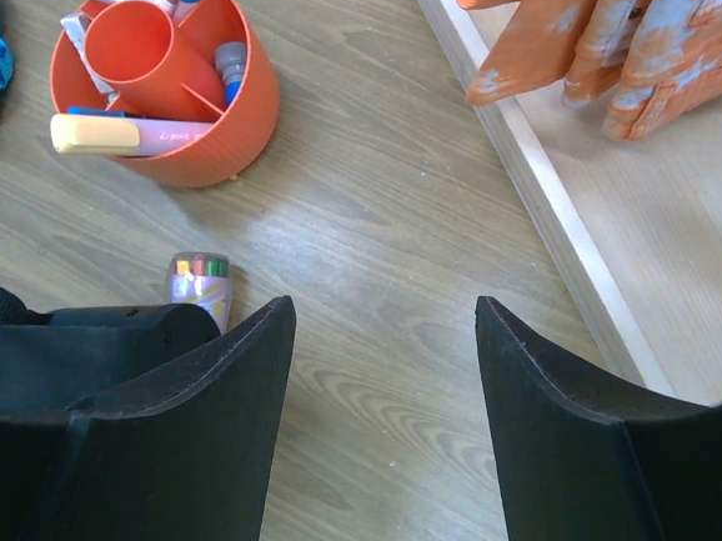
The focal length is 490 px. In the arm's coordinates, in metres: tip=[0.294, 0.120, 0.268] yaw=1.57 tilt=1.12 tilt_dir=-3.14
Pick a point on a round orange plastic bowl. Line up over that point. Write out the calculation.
Round orange plastic bowl: pixel (215, 156)
Spot straight below the gripper: (401, 346)
Offset right in the image ≈ -0.133 m
Offset up in the image ≈ 0.135 m
Image right, in the arm's axes = (cos(yaw), sin(yaw)) = (cos(1.57), sin(1.57)) = (0.001, 1.000)
Image up, in the arm's axes = (-sin(yaw), cos(yaw)) = (-1.000, 0.001)
Move = offset right * image right + offset up * image up = -0.133 * (0.001, 1.000) + 0.135 * (-1.000, 0.001) = (-0.135, -0.133) m
Target = tip + move = (0.294, 0.120) + (-0.135, -0.133) = (0.159, -0.013) m
Length of the move = sqrt((-0.135)^2 + (-0.133)^2) = 0.190 m
Lined up to begin with (within 0.02 m)? 0.190 >= 0.02, so no
